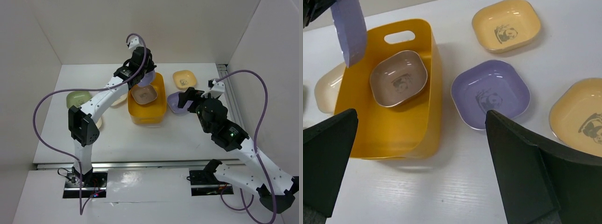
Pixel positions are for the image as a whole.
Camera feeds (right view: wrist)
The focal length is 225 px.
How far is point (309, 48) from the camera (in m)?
0.800
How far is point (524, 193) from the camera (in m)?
0.089
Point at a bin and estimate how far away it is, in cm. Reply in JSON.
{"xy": [432, 122], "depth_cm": 41.0}
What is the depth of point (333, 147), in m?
0.113
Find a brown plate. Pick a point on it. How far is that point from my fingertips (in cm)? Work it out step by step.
Where the fingertips would meet: pixel (420, 114), depth ≈ 14.9 cm
Brown plate: pixel (399, 77), depth ≈ 58.6 cm
Ahead = object depth − fingertip depth = 58.6 − 14.9 = 43.7 cm
Right of the fingertips ≈ -7.2 cm
Down from the fingertips ≈ -4.2 cm
Distance = √(ahead² + right² + down²) = √(43.7² + (-7.2)² + (-4.2)²) = 44.5 cm
